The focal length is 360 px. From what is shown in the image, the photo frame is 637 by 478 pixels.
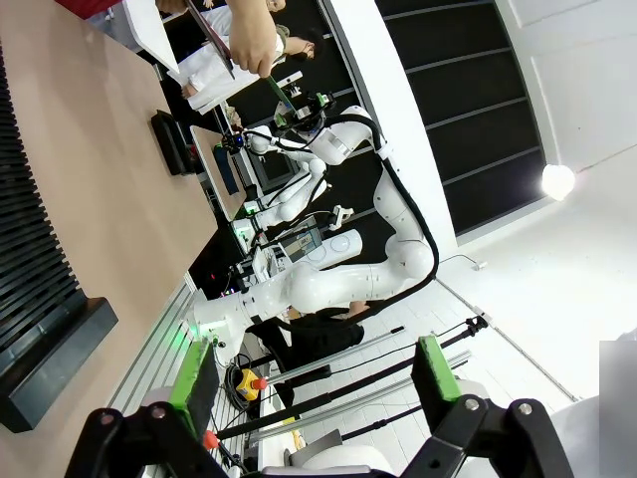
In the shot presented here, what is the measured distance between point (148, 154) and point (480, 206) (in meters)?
5.861

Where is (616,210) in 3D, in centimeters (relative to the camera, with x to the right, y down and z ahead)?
(460.4, -52.3, 419.4)

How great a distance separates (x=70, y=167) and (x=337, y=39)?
5129 mm

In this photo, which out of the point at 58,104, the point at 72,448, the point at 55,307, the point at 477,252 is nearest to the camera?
the point at 72,448

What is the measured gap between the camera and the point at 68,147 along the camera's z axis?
406 mm

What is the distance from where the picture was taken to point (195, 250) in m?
0.829

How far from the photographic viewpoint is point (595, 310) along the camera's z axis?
2.922 meters

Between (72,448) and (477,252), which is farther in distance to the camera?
(477,252)

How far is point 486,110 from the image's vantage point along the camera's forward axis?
5.194m

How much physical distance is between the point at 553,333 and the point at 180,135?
11.798ft

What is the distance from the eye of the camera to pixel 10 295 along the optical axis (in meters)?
0.213

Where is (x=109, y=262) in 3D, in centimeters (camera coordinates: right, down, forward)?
(-28.4, 2.4, 43.6)

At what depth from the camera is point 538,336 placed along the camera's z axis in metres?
3.045

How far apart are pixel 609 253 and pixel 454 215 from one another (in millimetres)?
2654

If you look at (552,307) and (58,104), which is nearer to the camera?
(58,104)

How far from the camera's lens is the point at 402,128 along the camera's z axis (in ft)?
16.170

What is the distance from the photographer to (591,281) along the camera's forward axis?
3.319m

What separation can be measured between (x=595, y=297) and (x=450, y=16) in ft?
15.022

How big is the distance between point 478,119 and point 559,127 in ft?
4.737

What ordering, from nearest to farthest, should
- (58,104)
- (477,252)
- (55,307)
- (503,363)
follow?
(55,307), (58,104), (503,363), (477,252)

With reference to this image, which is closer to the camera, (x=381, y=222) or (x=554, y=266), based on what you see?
(x=554, y=266)

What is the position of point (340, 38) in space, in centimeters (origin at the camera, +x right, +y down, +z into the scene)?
(32.1, -293.0, 455.8)

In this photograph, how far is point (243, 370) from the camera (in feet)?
3.505
